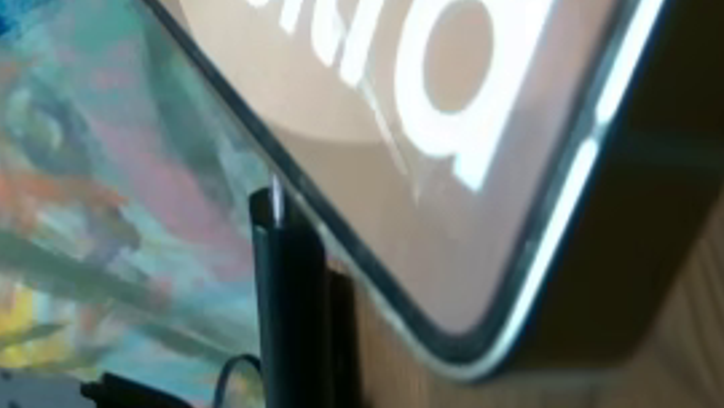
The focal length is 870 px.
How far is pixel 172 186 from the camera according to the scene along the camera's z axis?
1.028 metres

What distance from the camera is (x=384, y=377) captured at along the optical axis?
20.40 inches

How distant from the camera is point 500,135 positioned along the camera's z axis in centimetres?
3.7

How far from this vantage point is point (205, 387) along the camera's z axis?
1.288 metres

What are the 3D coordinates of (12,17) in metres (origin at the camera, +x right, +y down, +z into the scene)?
(-0.359, -0.191, 0.861)

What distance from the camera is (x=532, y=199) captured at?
0.035 meters

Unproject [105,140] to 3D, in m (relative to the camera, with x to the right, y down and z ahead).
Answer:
(-0.294, -0.072, 0.976)

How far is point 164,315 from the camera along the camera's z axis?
1.182 m

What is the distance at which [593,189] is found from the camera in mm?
34

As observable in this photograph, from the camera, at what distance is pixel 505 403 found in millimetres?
436

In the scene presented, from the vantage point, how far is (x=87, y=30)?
879 mm

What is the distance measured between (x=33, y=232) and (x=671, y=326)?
875 millimetres

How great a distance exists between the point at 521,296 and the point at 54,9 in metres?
0.906

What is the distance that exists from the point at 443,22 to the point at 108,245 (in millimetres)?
1099

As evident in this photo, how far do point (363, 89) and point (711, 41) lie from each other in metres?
0.019

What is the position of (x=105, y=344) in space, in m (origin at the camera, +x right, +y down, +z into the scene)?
(-0.367, 0.201, 1.217)

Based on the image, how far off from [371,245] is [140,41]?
89.3cm

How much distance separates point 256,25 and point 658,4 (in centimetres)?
3.6
